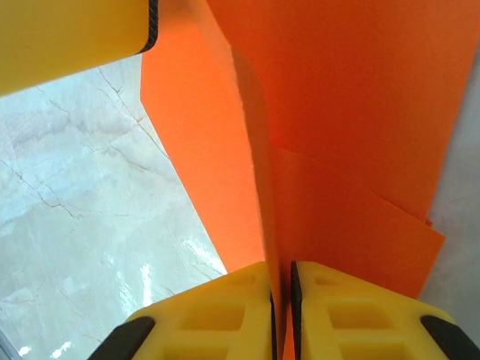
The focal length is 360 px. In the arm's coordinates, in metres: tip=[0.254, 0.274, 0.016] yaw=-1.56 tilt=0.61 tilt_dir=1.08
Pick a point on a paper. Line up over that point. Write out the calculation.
Paper: pixel (356, 63)
Going straight down, the gripper lands at: (285, 279)
Error right in the picture ~ 0.017 m
Error up in the picture ~ 0.055 m
Picture right, in the arm's axes = (cos(yaw), sin(yaw)) = (cos(-1.56), sin(-1.56)) = (0.011, -1.000)
Picture up, in the arm's axes = (-sin(yaw), cos(yaw)) = (1.000, 0.011)
Move = error right * picture right + error up * picture up = 0.017 * (0.011, -1.000) + 0.055 * (1.000, 0.011) = (0.055, -0.016) m
New position = tip + move = (0.254, 0.274) + (0.055, -0.016) = (0.309, 0.258) m
Distance to move = sqrt(0.055**2 + (-0.016)**2) = 0.057 m
Lined up before moving (within 0.02 m)? 0.057 >= 0.02, so no
